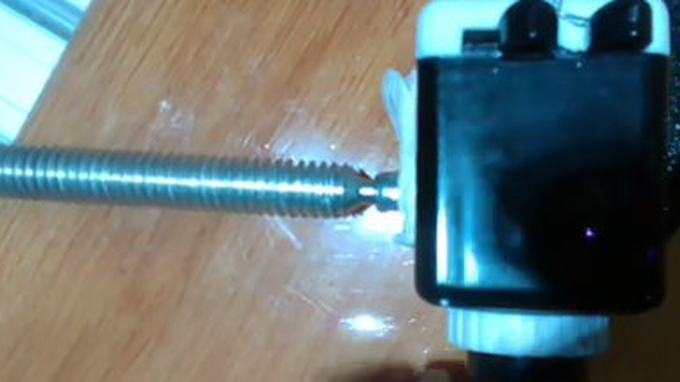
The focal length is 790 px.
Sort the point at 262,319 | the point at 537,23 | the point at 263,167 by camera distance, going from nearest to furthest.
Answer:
1. the point at 537,23
2. the point at 263,167
3. the point at 262,319

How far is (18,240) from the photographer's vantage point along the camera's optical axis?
0.786ft

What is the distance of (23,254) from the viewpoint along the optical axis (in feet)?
0.785

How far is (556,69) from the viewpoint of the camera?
0.137 m

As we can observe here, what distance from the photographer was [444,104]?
0.459 ft

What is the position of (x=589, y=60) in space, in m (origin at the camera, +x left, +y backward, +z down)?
(-0.043, -0.136, -0.022)

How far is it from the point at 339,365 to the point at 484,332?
9.3 centimetres

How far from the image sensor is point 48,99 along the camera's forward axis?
0.785 ft

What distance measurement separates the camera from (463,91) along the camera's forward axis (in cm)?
13.9

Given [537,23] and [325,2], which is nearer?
[537,23]

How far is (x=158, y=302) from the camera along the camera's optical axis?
0.234 metres

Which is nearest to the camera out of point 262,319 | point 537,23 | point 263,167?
point 537,23

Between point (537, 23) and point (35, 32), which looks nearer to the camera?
point (537, 23)

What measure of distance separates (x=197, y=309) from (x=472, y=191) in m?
0.119

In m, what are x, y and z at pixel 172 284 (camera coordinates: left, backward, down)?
(0.049, -0.233, 0.028)

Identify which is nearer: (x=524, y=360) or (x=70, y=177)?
(x=524, y=360)

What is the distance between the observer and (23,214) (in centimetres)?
24.0

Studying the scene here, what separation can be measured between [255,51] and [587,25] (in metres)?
0.118

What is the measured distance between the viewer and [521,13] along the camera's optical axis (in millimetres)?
134

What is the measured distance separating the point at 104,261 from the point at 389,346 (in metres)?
0.088

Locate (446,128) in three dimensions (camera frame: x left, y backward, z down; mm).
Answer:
(-19, -140, -11)

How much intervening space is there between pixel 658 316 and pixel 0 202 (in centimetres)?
19.3
